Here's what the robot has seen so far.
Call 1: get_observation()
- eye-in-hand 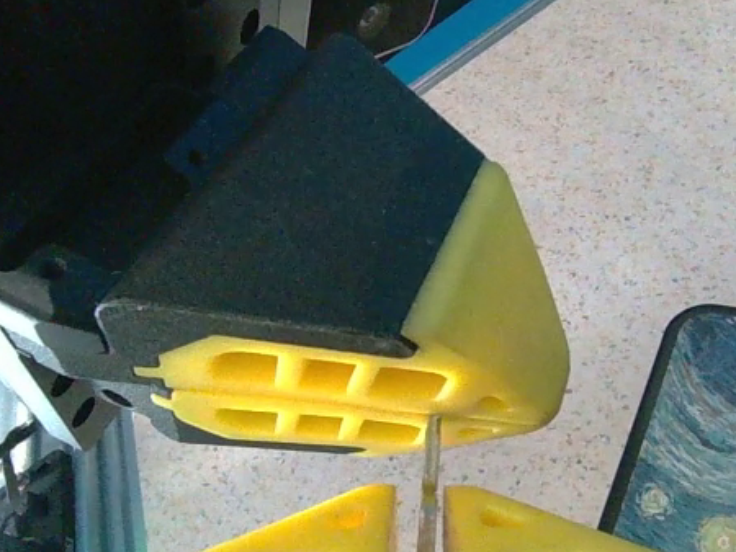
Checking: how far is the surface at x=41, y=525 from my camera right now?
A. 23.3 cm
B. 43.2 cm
B. 43.2 cm
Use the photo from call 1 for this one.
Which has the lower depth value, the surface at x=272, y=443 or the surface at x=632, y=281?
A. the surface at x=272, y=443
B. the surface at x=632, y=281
A. the surface at x=272, y=443
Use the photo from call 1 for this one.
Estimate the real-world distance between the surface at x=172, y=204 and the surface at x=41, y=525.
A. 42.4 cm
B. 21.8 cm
A. 42.4 cm
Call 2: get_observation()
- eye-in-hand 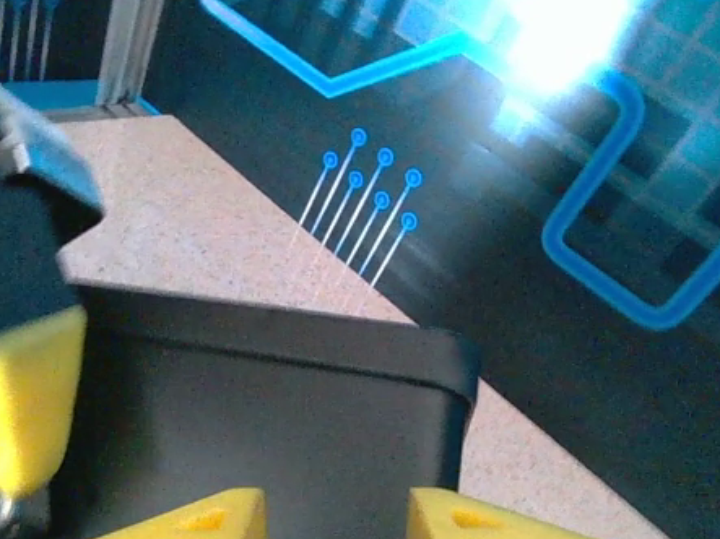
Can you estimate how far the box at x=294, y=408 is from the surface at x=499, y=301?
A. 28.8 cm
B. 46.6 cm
B. 46.6 cm
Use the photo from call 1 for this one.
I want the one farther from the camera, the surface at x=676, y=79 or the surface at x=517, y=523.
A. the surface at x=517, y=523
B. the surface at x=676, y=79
B. the surface at x=676, y=79
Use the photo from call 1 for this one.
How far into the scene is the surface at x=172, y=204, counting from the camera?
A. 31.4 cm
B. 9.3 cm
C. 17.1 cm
B. 9.3 cm
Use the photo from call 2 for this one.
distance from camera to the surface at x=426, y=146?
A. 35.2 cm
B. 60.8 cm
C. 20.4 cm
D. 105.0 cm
B. 60.8 cm
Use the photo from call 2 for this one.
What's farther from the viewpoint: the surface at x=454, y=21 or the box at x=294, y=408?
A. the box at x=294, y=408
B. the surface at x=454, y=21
B. the surface at x=454, y=21
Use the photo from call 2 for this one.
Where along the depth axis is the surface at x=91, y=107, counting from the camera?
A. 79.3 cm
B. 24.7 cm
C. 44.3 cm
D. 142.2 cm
A. 79.3 cm
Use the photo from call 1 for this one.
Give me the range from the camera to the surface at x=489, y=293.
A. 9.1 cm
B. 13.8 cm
A. 9.1 cm
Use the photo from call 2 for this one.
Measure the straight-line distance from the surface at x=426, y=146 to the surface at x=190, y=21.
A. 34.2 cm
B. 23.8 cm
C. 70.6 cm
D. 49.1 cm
A. 34.2 cm
